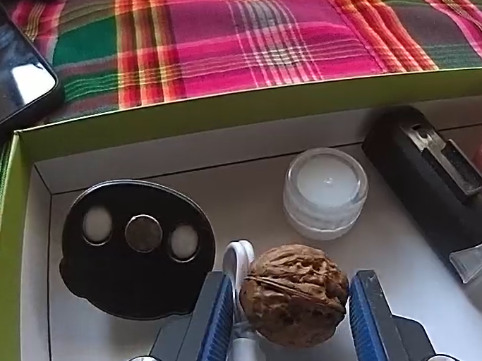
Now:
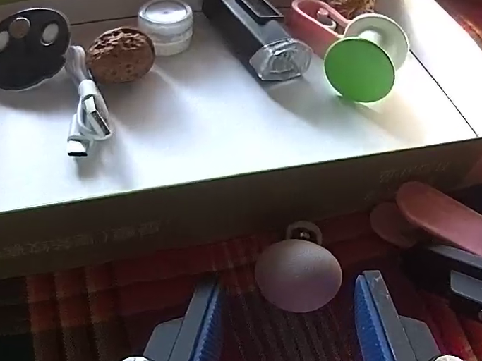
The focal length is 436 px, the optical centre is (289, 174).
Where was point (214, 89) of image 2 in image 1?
[405, 301]
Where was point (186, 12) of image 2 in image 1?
[358, 179]
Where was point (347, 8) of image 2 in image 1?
out of view
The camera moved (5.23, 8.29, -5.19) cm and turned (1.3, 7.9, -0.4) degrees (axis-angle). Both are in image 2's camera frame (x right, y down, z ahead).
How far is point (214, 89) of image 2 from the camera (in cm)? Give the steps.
Same point in image 1: (405, 301)
Lens distortion: too large to triangulate
Estimated depth: about 19.1 cm
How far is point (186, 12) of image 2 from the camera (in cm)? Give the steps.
Same point in image 1: (358, 179)
Lens distortion: too large to triangulate
Estimated depth: about 19.5 cm
